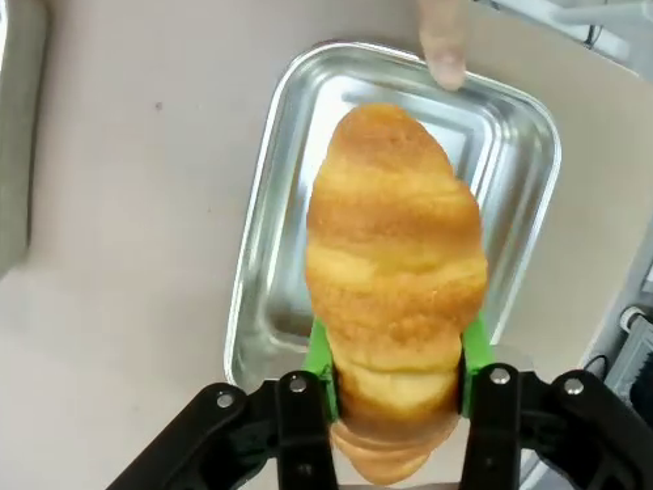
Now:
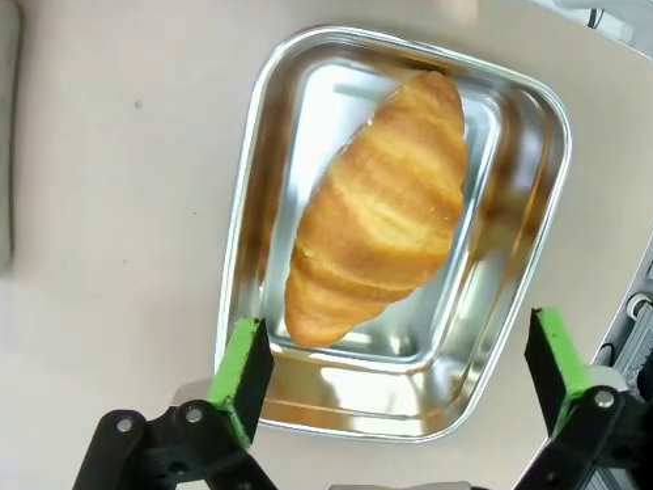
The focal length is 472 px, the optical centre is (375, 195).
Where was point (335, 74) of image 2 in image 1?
[345, 84]
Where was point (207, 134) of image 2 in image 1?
[224, 136]
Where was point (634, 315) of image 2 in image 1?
[627, 327]
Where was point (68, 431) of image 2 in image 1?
[73, 421]
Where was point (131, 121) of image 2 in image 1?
[152, 122]
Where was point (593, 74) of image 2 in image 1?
[583, 89]
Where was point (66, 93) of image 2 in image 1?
[89, 94]
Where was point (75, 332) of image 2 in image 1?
[86, 322]
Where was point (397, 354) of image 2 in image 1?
hidden
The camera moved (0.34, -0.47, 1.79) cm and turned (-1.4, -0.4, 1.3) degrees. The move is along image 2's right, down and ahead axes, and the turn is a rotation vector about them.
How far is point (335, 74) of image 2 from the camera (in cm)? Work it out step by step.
In image 1: (345, 84)
Lens distortion: small
With the camera's turn undone = (345, 84) rotated by (1.4, 0.4, -1.3) degrees = (345, 72)
Parallax in x = 345 − 335 = 10 px
Pixels from centre = 345 − 375 = -30 px
Depth = (focal length × move right − pixels from centre × move ahead) ÷ parallax = (472 × 0.34 − (-30) × 1.79) ÷ 10 = (160.48 − (-53.7)) ÷ 10 = 214.18 ÷ 10 = 21.4 cm
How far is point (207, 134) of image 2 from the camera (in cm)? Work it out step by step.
In image 1: (224, 136)
Lens distortion: too large to triangulate
Depth by eye ≈ 21.6 cm
